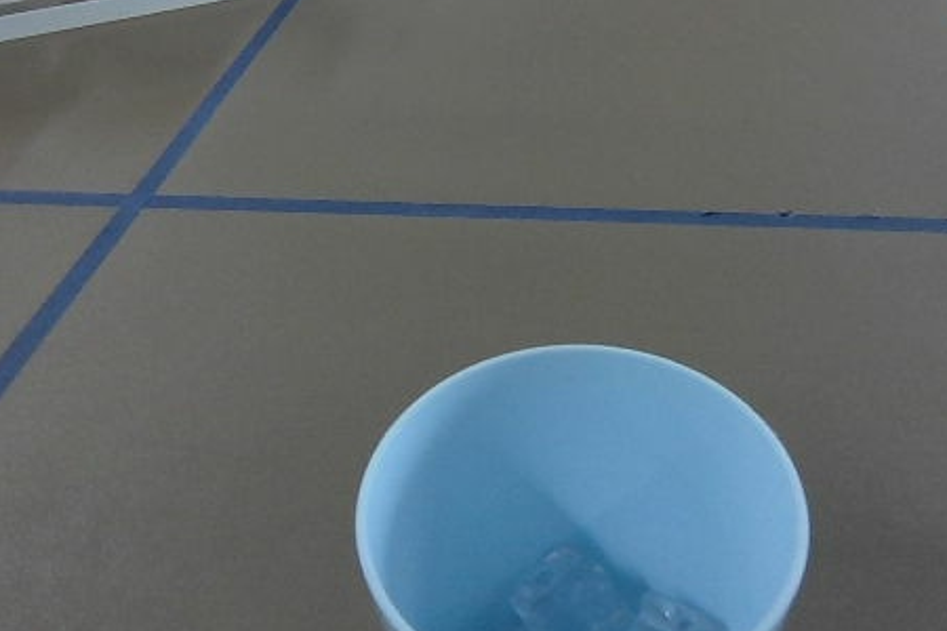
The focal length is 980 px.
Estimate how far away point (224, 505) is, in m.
0.275
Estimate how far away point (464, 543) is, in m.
0.210
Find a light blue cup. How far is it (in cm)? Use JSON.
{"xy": [613, 449], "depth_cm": 21.3}
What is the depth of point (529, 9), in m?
0.579
